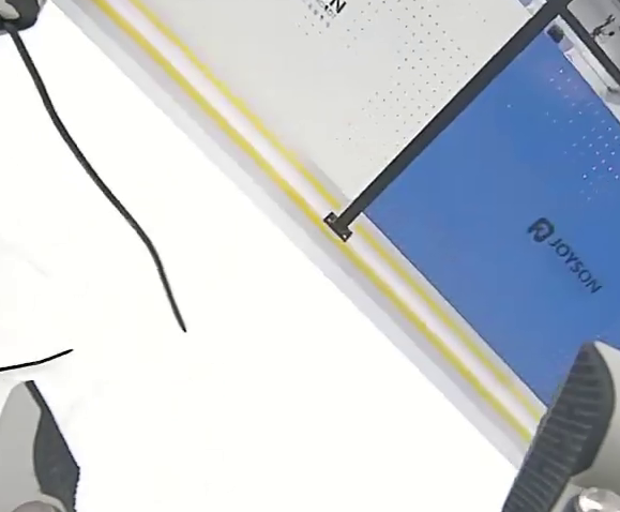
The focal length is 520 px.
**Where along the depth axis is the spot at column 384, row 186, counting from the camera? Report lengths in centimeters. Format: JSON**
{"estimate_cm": 182.2}

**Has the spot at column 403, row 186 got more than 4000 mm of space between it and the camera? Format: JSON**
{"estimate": false}

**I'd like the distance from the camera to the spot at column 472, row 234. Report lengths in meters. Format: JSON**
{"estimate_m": 1.881}

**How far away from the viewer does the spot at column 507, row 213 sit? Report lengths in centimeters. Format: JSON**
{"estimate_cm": 182.3}

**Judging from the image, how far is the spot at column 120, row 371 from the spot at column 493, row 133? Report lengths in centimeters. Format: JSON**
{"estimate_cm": 159.3}

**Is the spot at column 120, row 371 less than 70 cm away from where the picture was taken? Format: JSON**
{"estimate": true}

